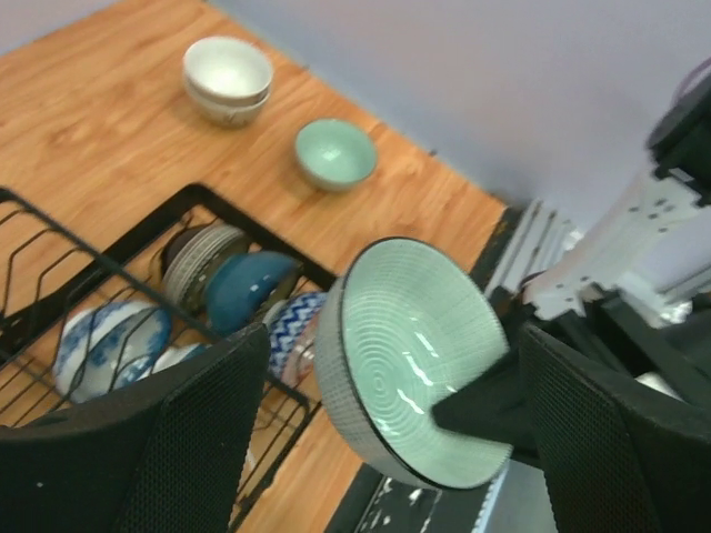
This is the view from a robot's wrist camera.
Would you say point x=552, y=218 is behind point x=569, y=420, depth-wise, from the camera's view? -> Yep.
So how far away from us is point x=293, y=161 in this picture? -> About 73.6 cm.
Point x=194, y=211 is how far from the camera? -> About 63.9 cm.
